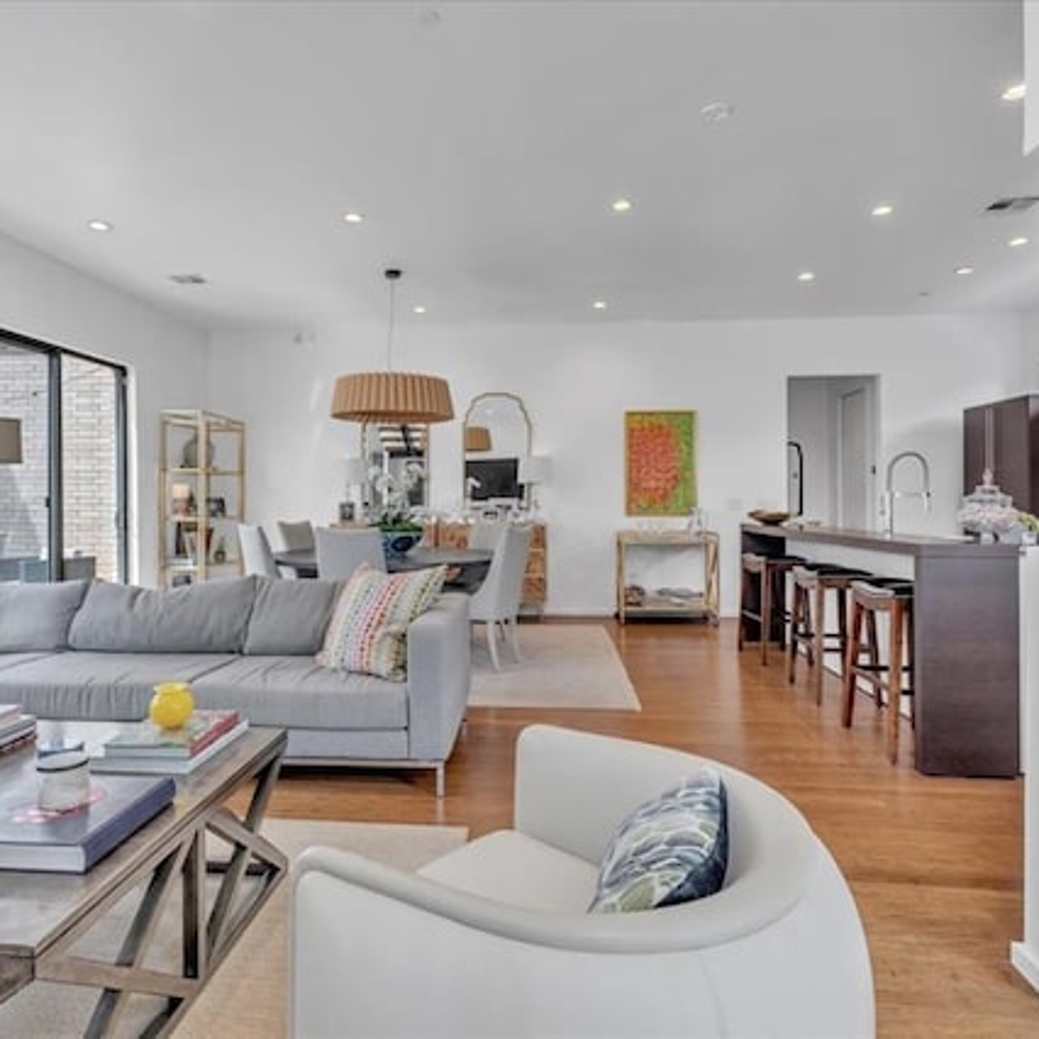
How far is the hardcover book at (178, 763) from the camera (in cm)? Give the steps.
Endpoints: (89, 768), (248, 728)
Physical size ≈ 39.4 cm
Size in pixels = √((248 − 89)² + (768 − 728)²) = 164 px
Focal length ≈ 750 px
Depth = focal length × physical size / size in pixels = 750 × 39.4 / 164 = 180.2 cm
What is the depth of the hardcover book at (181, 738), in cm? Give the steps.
Endpoints: (102, 752), (243, 721)
Physical size ≈ 35.6 cm
Size in pixels = √((243 − 102)² + (752 − 721)²) = 144 px
Depth = focal length × physical size / size in pixels = 750 × 35.6 / 144 = 185.4 cm
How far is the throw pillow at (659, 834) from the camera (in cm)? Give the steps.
Endpoints: (686, 779), (686, 903)
Physical size ≈ 17.6 cm
Size in pixels = 903 − 779 = 124 px
Depth = focal length × physical size / size in pixels = 750 × 17.6 / 124 = 106.5 cm
